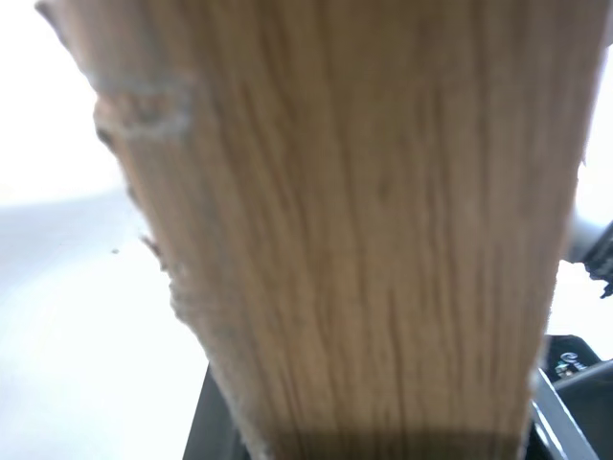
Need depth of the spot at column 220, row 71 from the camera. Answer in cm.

4.3 cm

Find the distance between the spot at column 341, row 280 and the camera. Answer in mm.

51 mm

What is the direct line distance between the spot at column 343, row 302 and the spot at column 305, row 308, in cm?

0.6 cm

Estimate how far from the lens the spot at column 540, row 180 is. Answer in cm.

4.6 cm

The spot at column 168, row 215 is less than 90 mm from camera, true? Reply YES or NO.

YES

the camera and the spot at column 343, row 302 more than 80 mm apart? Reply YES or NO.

NO

